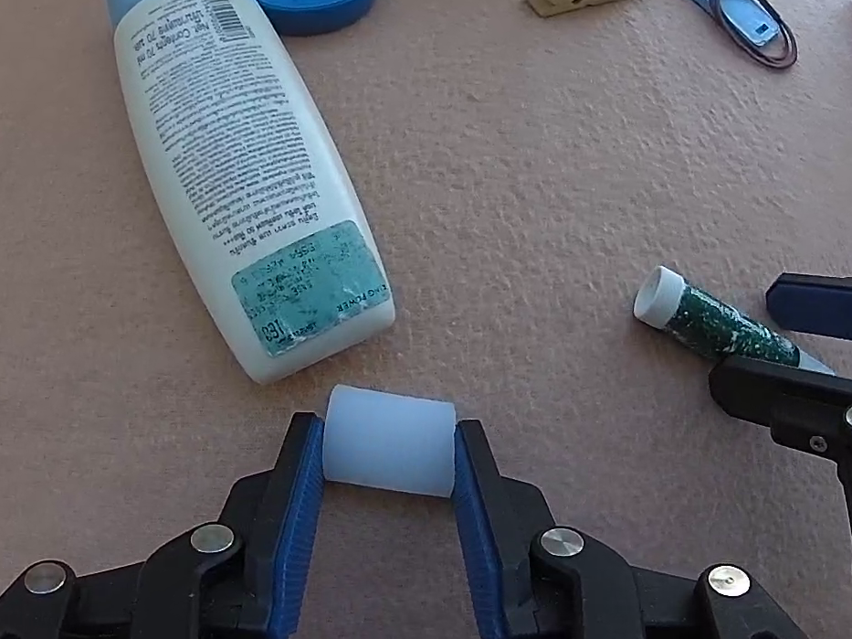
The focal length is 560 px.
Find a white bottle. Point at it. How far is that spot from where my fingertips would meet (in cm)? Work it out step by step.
Where the fingertips would meet: at (385, 429), depth: about 13.1 cm
White bottle: at (248, 178), depth: about 12.2 cm
Ahead = object depth - fingertip depth = 12.2 - 13.1 = -0.9 cm
Right of the fingertips: about -3.1 cm
Down from the fingertips: about -5.8 cm
Total distance = sqrt(ahead^2 + right^2 + down^2) = sqrt((-0.9)^2 + (-3.1)^2 + (-5.8)^2) = 6.6 cm
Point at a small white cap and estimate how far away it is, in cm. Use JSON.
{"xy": [659, 293], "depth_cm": 13.1}
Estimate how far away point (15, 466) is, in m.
0.117
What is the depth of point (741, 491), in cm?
12.7
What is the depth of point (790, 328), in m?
0.144
